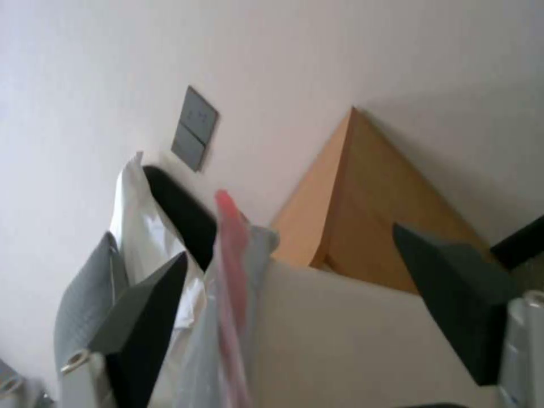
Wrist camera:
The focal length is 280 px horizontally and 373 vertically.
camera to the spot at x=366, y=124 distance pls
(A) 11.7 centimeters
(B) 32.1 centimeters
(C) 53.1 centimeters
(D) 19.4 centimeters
C
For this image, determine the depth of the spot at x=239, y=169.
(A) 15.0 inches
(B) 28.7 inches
B
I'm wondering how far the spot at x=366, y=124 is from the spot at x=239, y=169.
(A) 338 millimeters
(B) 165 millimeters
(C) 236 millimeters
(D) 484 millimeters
A
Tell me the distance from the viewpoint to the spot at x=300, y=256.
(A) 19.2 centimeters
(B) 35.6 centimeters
B
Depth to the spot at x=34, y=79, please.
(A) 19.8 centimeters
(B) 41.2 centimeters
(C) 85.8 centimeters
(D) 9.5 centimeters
C
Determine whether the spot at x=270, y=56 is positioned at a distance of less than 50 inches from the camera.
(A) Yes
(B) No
A
